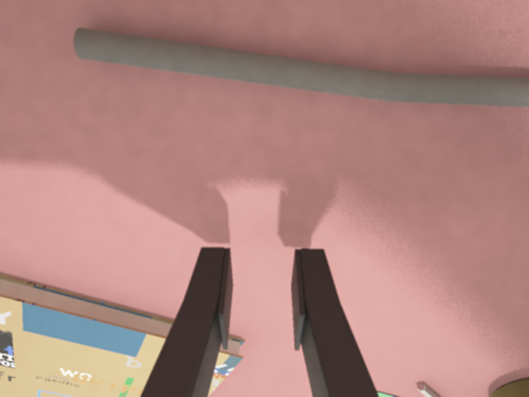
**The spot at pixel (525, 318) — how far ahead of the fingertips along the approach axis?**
0.9cm along the approach axis.

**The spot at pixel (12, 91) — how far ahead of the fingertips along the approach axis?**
1.7cm along the approach axis.

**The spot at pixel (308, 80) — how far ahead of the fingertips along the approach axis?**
0.8cm along the approach axis.

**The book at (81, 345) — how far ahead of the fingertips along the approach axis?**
0.7cm along the approach axis.

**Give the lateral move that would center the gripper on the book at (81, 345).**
8.3cm left.

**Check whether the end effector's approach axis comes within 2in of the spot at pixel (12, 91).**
no

